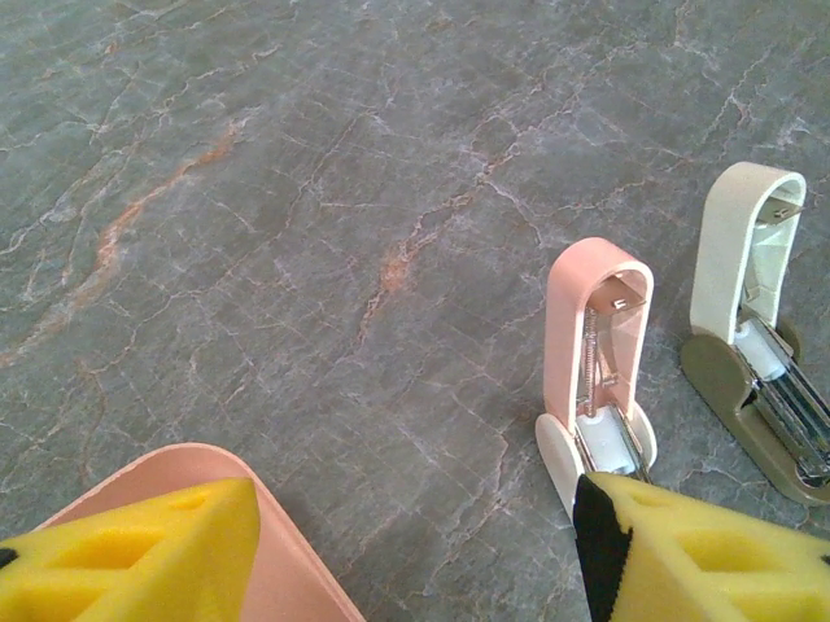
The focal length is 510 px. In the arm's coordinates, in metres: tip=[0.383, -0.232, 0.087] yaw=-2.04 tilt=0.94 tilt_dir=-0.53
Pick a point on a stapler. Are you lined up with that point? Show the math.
Stapler: at (739, 357)
Where the gripper would land if it went straight down: (399, 533)
Offset right in the image ≈ 0.108 m
Offset up in the image ≈ 0.050 m
Image right, in the arm's axes = (cos(yaw), sin(yaw)) = (cos(-2.04), sin(-2.04)) = (-0.452, -0.892)
Image up, in the arm's axes = (-sin(yaw), cos(yaw)) = (0.892, -0.452)
Move = offset right * image right + offset up * image up = 0.108 * (-0.452, -0.892) + 0.050 * (0.892, -0.452) = (-0.004, -0.119) m
New position = tip + move = (0.383, -0.232) + (-0.004, -0.119) = (0.379, -0.351) m
Length of the move = sqrt((-0.004)^2 + (-0.119)^2) = 0.119 m
Lined up (within 0.02 m)? 0.119 >= 0.02, so no
